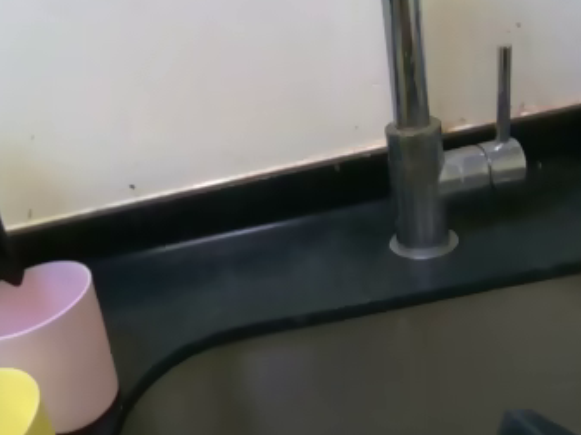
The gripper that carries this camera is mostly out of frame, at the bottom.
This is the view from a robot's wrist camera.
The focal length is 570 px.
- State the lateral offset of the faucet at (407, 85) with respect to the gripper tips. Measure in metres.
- Right by 0.125 m.
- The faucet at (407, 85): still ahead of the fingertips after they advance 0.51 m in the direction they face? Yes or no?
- No.
